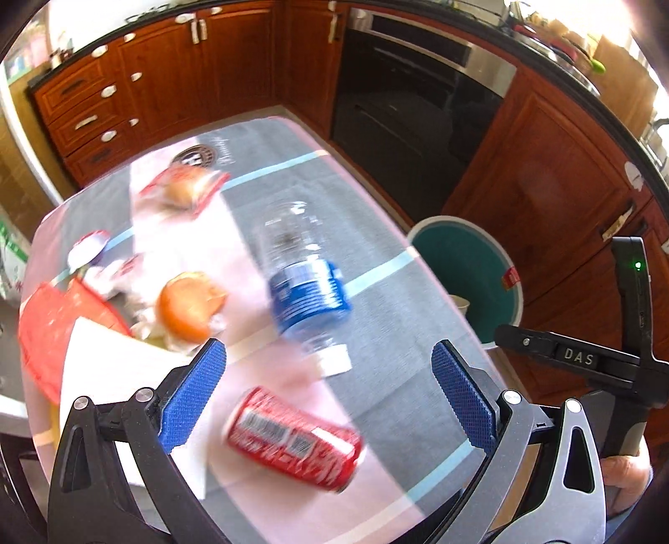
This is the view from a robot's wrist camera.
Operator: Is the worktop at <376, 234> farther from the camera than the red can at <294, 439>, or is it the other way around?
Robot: the worktop
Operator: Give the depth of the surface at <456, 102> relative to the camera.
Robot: about 44.4cm
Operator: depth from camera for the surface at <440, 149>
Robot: about 56.3cm
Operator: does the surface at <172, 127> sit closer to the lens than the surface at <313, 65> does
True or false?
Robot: false
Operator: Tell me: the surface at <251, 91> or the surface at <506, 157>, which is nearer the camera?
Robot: the surface at <506, 157>
